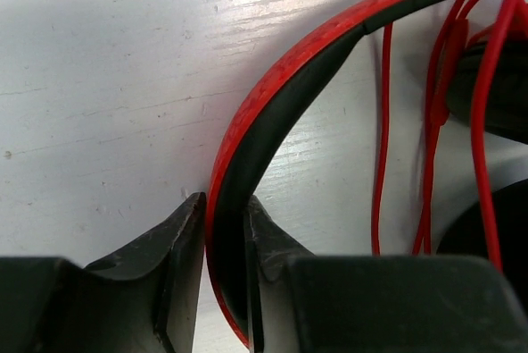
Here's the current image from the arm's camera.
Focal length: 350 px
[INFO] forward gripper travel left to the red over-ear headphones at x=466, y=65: 3.0 cm
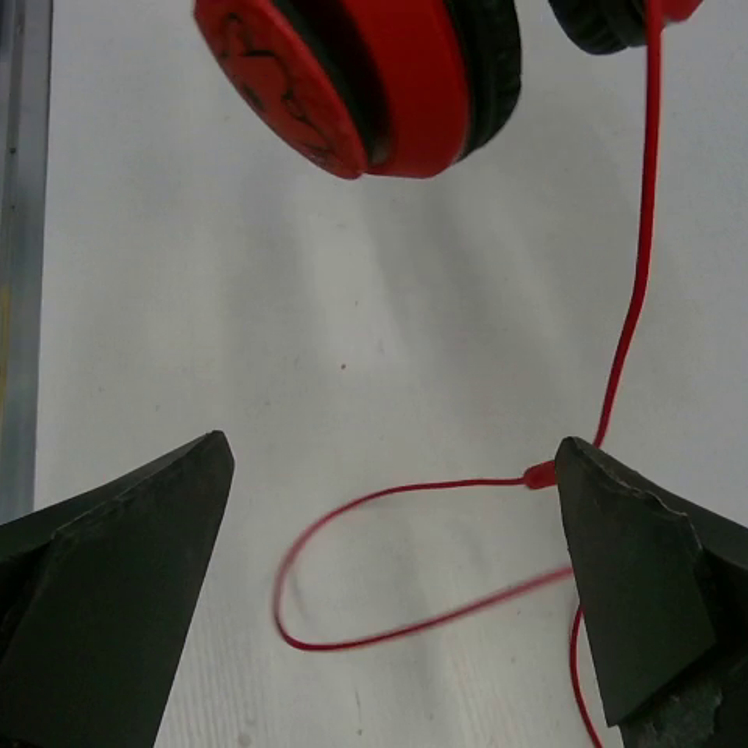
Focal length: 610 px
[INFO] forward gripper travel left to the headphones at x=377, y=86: 6.5 cm
